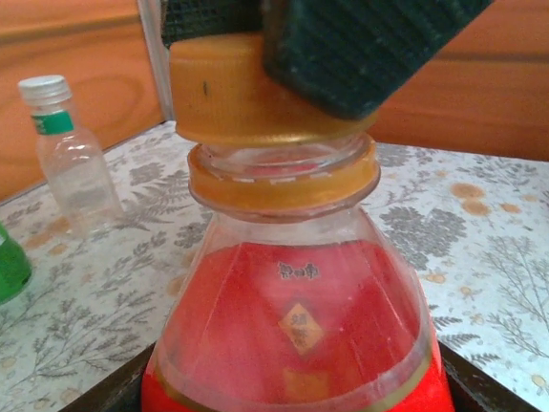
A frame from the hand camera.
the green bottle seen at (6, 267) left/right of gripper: left
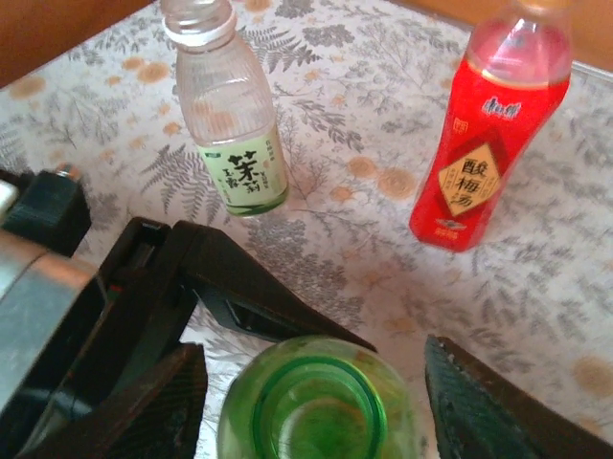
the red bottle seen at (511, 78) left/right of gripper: right
